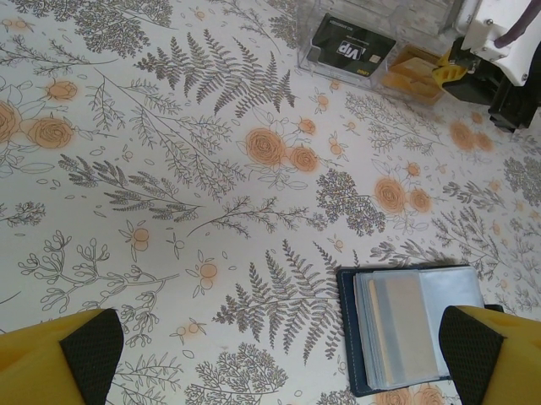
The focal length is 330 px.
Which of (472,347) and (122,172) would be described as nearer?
(472,347)

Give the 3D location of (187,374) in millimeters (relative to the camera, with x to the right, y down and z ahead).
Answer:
(-61, 120, 230)

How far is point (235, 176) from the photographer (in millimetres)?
294

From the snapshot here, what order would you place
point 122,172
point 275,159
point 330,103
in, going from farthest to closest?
point 330,103, point 275,159, point 122,172

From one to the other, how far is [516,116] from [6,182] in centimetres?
41.2

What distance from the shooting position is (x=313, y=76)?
1.221 feet

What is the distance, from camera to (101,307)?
0.224 meters

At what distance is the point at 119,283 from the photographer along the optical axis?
23.3cm

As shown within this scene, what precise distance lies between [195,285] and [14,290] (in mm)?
115

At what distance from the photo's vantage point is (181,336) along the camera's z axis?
23.6 centimetres

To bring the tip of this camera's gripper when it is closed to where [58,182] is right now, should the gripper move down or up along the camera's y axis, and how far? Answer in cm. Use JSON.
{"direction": "up", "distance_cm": 4.9}

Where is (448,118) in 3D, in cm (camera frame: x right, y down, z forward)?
(23.6, -11.4, 44.1)

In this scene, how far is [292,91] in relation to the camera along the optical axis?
1.158 feet

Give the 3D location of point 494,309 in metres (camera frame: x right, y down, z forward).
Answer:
(0.224, 0.108, 0.330)

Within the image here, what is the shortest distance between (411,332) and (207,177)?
22.8 cm

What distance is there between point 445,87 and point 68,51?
13.85 inches

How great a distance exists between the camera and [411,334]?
292mm

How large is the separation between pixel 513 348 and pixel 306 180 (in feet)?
0.858

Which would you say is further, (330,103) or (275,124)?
(330,103)

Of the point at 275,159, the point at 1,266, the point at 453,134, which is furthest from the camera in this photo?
the point at 453,134

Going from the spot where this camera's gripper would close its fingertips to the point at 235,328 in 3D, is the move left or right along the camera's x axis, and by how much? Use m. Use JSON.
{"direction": "left", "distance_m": 0.031}

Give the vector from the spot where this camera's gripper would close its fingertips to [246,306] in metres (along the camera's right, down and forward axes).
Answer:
(-0.023, 0.048, 0.167)

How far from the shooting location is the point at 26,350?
70mm

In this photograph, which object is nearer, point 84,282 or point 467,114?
point 84,282

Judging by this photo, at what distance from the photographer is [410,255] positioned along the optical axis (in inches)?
13.35

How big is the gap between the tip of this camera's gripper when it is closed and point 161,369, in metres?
0.173

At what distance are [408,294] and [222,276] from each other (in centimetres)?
17.4
